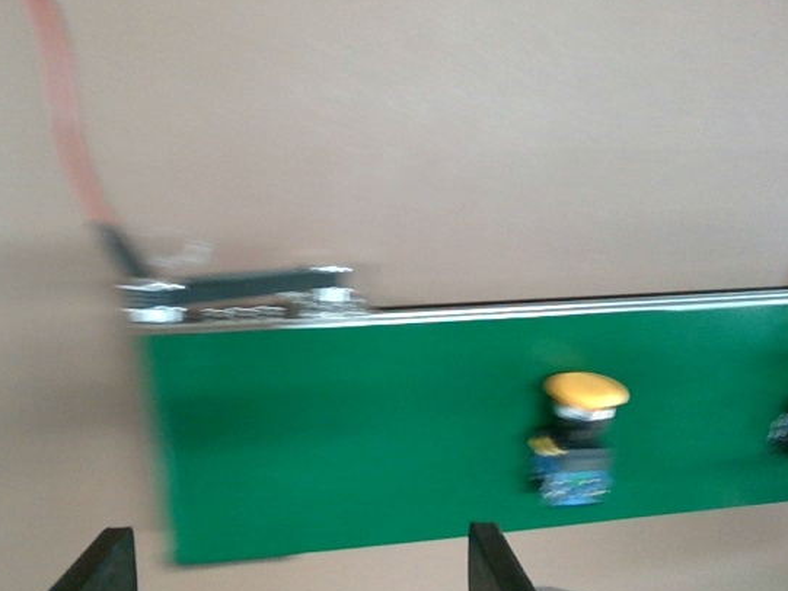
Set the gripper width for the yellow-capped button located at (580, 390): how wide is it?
About 22 mm, judging by the image.
